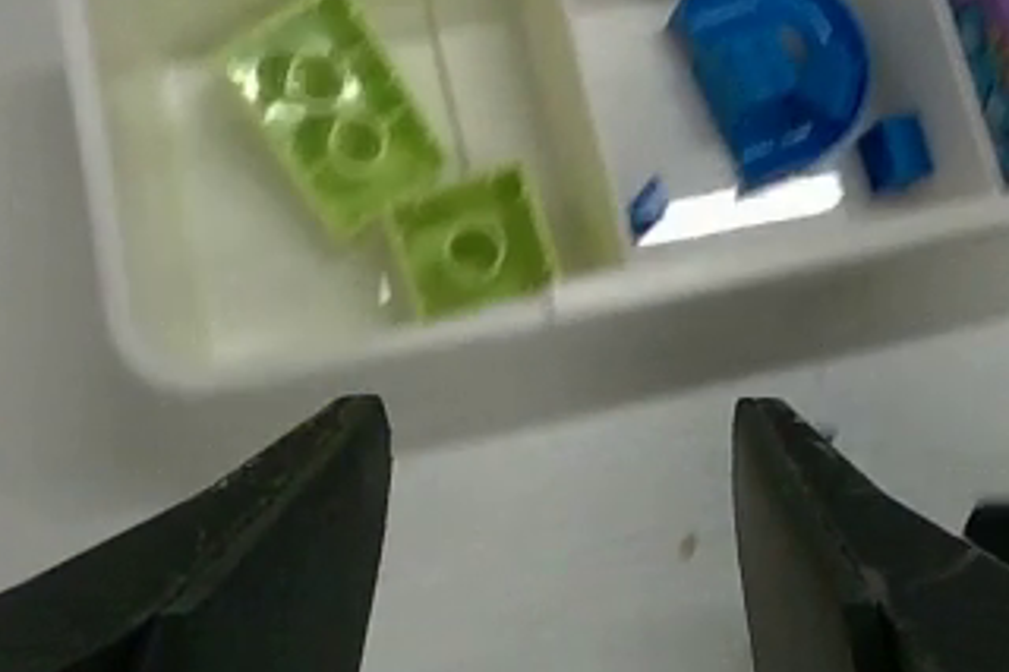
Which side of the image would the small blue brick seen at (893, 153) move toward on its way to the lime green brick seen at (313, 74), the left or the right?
Left

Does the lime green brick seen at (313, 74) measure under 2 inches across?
Yes

